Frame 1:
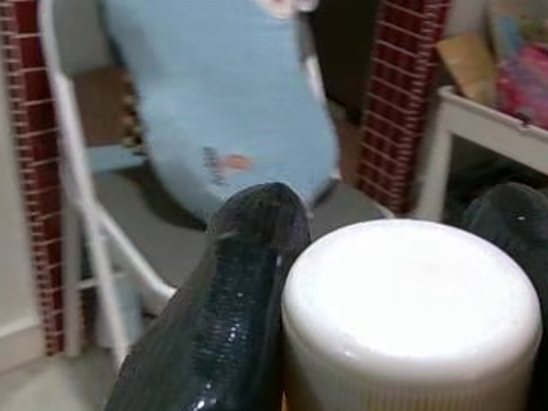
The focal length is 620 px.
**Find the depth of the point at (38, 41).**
~36.9 inches

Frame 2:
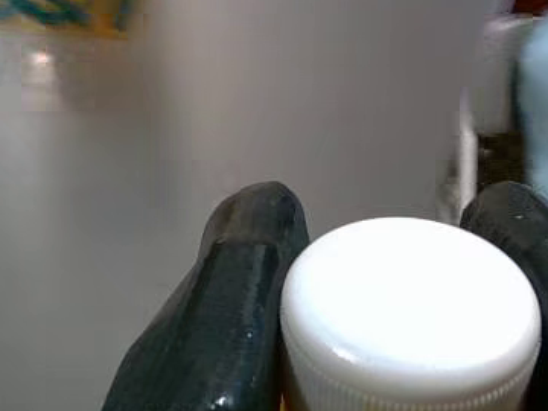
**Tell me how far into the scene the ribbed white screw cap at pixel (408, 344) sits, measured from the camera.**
~2.3 inches

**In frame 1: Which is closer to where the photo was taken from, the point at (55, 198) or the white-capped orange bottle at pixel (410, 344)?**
The white-capped orange bottle at pixel (410, 344)

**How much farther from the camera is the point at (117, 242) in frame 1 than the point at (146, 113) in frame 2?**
21.0 inches

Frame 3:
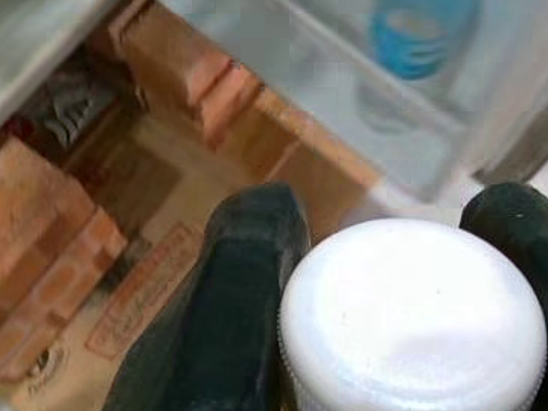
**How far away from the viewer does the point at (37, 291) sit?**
~27.2 inches

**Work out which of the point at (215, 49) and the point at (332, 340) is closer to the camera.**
The point at (332, 340)

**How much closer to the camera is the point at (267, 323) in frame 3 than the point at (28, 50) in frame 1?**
34.2 inches

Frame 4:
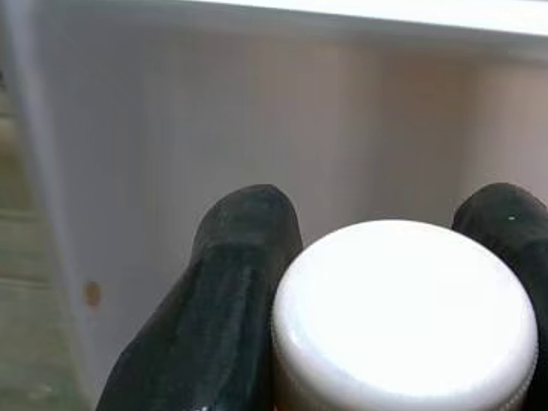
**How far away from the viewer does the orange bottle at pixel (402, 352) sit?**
~2.4 inches

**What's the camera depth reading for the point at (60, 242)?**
~11.2 inches

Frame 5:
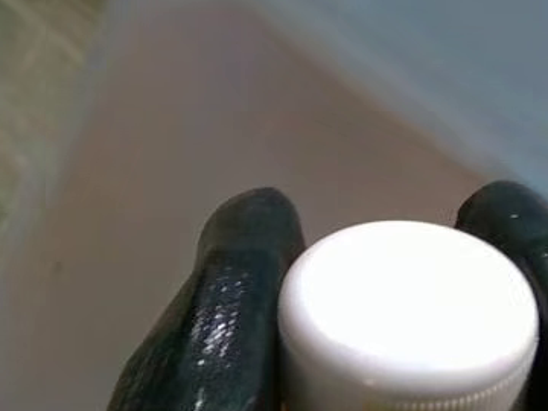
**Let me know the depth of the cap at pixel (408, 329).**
~2.4 inches

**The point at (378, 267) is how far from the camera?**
~2.7 inches

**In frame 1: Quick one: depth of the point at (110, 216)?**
~35.5 inches

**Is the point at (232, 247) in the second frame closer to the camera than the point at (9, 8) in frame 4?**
Yes

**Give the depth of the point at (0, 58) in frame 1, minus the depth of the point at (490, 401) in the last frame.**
35.2 inches

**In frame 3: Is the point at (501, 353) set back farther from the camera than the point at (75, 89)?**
No

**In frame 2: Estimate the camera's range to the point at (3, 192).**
~12.6 inches

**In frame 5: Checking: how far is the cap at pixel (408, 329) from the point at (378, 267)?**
~0.4 inches

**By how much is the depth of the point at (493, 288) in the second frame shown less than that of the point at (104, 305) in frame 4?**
9.9 inches

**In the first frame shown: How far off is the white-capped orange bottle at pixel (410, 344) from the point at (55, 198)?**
~41.8 inches

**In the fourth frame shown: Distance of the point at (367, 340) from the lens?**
~2.5 inches

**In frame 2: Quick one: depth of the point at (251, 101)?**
~13.6 inches

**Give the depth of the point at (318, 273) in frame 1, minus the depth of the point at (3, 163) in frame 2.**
-9.5 inches

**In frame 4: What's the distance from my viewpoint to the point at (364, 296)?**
~2.6 inches

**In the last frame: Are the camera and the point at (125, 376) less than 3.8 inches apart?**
Yes

